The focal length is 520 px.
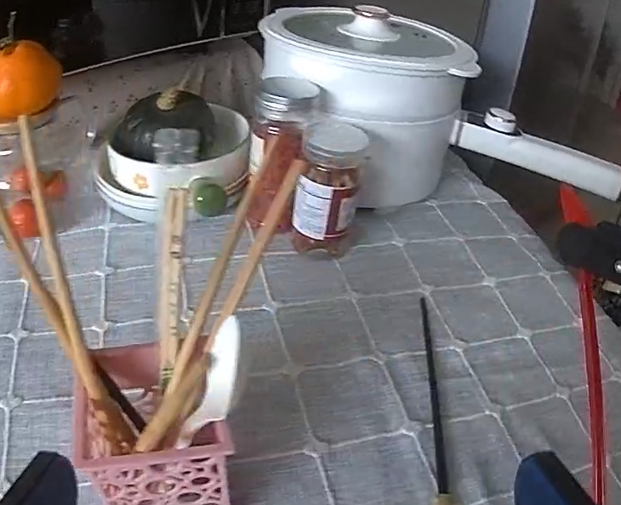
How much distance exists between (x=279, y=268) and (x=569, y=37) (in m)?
0.660

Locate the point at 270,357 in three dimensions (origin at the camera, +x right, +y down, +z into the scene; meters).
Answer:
(-0.030, 0.080, 0.395)

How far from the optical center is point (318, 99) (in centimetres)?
46.0

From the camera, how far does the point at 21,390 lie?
0.336 m

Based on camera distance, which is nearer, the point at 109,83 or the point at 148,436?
the point at 148,436

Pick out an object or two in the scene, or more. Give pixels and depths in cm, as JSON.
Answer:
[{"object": "single black chopstick", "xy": [438, 429], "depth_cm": 35.2}, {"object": "dark green squash", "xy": [173, 118], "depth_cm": 49.1}, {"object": "pink utensil basket", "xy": [168, 484], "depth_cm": 24.0}, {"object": "orange", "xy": [19, 79], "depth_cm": 39.3}, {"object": "white electric pot", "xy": [367, 106], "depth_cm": 47.8}, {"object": "white spoon", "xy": [224, 370], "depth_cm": 22.8}]

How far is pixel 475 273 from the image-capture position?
1.656 ft

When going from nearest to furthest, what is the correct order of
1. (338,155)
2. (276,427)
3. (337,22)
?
(276,427), (338,155), (337,22)

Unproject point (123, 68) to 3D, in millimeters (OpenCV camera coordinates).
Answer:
(-242, -247, 631)

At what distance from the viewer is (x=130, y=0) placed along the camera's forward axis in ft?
1.820

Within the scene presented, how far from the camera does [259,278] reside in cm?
46.6

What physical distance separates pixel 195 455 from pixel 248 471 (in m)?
0.110

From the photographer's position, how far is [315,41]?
486mm

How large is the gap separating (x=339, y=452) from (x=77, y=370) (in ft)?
0.605

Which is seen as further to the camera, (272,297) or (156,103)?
(156,103)

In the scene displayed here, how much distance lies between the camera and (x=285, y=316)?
1.419ft

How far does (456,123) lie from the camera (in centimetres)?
54.3

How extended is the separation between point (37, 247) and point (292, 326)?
0.267m
